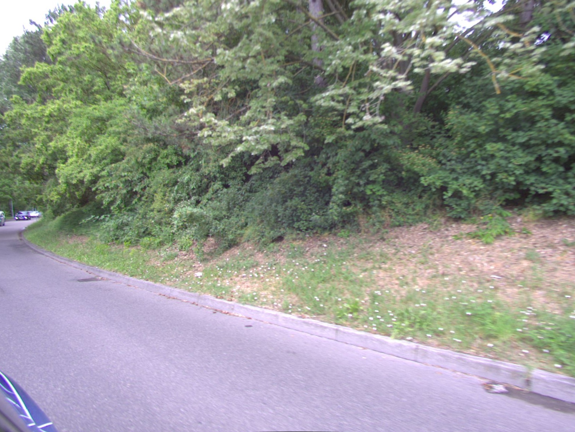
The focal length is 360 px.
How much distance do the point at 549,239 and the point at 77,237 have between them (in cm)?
1916

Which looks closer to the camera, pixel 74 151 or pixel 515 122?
pixel 515 122

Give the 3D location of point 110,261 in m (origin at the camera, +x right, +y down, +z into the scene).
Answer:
(-5.00, 1.26, 10.37)

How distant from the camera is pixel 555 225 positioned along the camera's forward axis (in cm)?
533

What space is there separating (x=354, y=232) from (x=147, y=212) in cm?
733

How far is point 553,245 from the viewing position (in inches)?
193

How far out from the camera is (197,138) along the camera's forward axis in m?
8.51

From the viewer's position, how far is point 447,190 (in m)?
7.34

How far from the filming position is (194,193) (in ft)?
38.3

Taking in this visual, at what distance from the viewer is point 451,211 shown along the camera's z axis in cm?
670

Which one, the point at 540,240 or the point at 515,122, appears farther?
the point at 515,122

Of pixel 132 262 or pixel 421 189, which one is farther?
pixel 132 262

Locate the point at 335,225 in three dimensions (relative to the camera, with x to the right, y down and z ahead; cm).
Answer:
(104, 21, 768)

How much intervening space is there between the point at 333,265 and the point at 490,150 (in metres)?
3.27

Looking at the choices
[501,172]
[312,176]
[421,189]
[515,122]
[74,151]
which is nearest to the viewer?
[515,122]

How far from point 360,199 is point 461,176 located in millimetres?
1989

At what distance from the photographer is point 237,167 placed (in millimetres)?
10572

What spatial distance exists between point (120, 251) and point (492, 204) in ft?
35.4

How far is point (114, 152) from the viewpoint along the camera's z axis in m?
14.5

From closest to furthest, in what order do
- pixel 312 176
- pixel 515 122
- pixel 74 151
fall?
pixel 515 122 → pixel 312 176 → pixel 74 151

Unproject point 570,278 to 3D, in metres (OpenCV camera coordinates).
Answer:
(3.41, 0.73, 4.20)

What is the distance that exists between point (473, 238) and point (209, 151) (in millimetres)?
7438

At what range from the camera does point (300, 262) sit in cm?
677
